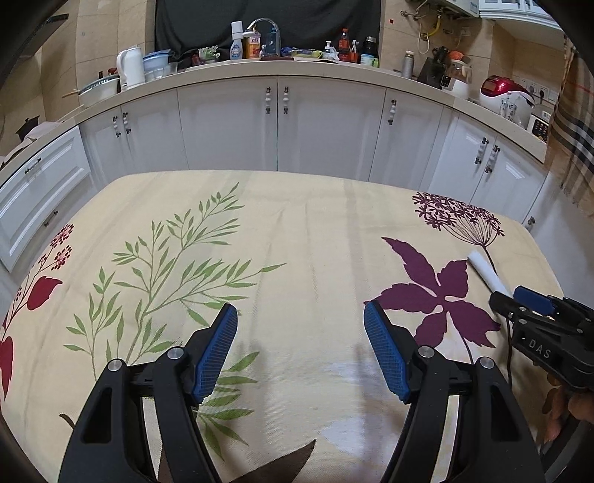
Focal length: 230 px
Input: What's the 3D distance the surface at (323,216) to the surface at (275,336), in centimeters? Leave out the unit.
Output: 13.5
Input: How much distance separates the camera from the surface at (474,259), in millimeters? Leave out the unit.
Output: 185
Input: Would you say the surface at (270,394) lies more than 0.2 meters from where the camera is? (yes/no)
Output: no
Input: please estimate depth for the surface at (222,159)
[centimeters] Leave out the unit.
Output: 94.0
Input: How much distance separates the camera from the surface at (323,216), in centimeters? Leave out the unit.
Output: 23.2
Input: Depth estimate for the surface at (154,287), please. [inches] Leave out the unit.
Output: 6.3
